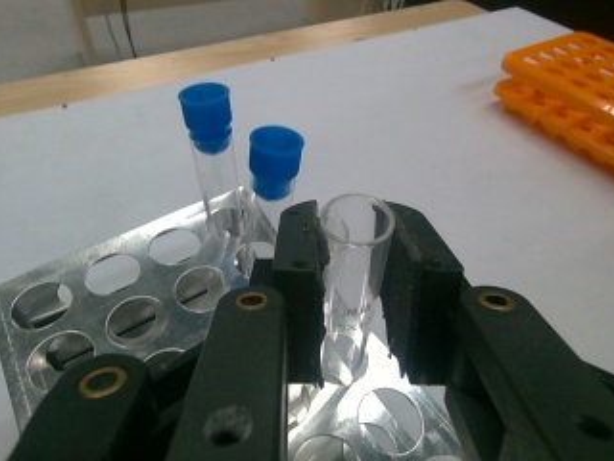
The surface at <200, 68> further away than the metal rack near <43, 308>?
=> Yes
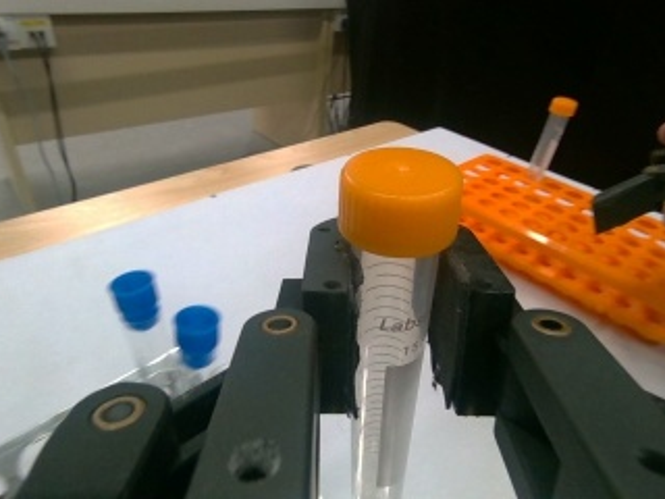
The surface at <294, 36> further away than the tube near <389, 352>?
=> Yes
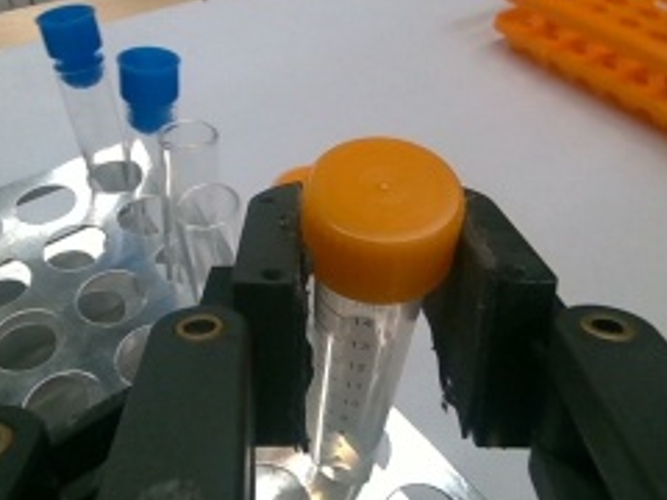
The surface at <509, 248> further away than the surface at <623, 26>?
=> No
